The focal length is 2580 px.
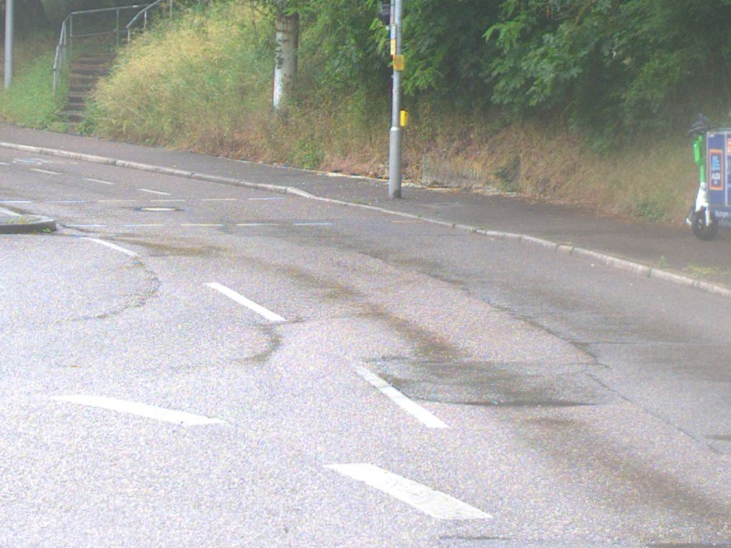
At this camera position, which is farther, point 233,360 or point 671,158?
point 671,158

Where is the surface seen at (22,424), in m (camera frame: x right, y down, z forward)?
(-1.72, 0.75, 12.96)

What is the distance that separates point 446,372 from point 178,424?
314cm

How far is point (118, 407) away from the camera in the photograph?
13.7m

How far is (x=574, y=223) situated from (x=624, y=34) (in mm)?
3814

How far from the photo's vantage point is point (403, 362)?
1630 cm

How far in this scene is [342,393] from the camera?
14.5 metres

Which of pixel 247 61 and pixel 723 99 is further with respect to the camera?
pixel 247 61

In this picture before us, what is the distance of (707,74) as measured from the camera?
30.5 metres

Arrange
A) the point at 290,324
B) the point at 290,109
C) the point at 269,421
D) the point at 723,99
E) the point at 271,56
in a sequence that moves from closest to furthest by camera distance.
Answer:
the point at 269,421, the point at 290,324, the point at 723,99, the point at 290,109, the point at 271,56

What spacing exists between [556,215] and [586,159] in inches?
130

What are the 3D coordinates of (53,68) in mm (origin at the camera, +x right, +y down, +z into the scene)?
(-6155, -4028, 50761)

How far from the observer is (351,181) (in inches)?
1427

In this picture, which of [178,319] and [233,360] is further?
[178,319]

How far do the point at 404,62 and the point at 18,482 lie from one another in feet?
91.1

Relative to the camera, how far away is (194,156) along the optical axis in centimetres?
4108

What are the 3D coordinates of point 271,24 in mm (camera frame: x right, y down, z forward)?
(-1661, -4366, 45374)

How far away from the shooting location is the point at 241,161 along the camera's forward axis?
40.0 m

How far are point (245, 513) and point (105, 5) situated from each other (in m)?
47.0

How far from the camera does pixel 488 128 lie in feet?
120

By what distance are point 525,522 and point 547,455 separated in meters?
2.11

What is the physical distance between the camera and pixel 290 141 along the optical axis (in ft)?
135

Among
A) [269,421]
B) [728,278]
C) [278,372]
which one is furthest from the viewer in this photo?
[728,278]
